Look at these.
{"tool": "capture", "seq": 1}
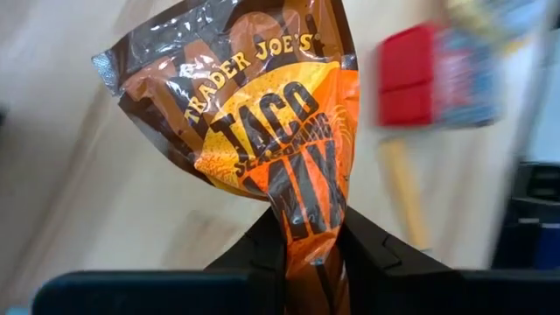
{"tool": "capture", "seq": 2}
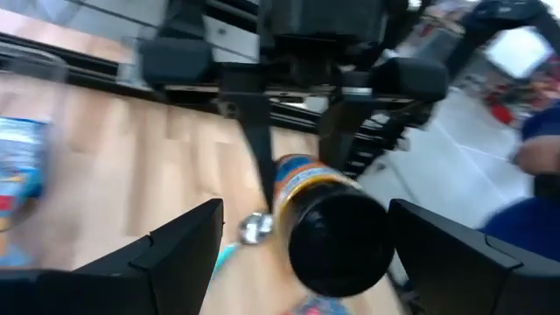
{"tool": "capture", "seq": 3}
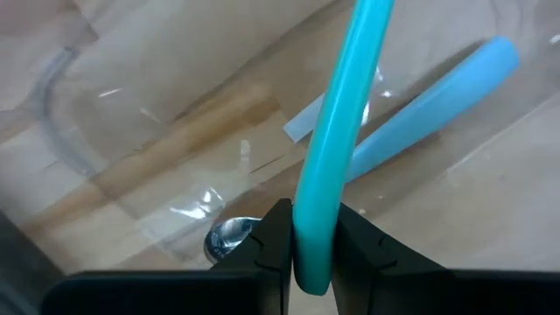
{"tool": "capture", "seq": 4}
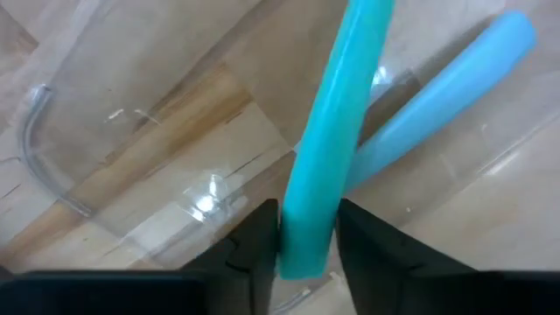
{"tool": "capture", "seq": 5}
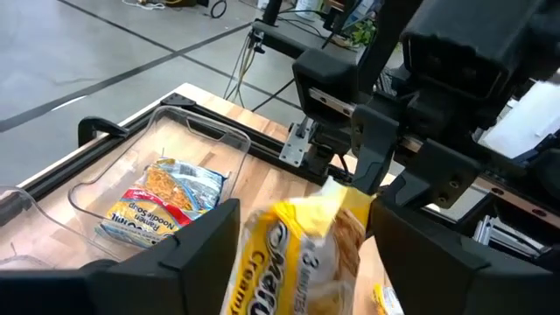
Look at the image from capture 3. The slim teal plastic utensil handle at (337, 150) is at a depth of three inches.
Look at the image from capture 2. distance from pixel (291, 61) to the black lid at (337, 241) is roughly four inches
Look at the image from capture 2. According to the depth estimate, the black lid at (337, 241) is four inches from the camera.
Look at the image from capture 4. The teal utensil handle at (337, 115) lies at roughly three inches from the camera.
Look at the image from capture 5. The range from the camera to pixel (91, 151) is nineteen inches.
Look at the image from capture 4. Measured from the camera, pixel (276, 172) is five inches away.
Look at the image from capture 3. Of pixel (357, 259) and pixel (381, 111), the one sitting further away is pixel (381, 111).
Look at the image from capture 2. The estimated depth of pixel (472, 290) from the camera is three inches.
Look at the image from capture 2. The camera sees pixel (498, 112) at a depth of one hundred sixty-six inches.
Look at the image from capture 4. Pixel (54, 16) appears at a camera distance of four inches.
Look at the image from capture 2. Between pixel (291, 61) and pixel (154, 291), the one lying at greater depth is pixel (291, 61).
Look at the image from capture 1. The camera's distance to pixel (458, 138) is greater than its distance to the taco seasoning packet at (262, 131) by eight inches.
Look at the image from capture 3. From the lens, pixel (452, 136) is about five inches away.
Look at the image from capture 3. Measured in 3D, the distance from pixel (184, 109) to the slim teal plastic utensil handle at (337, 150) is three inches.
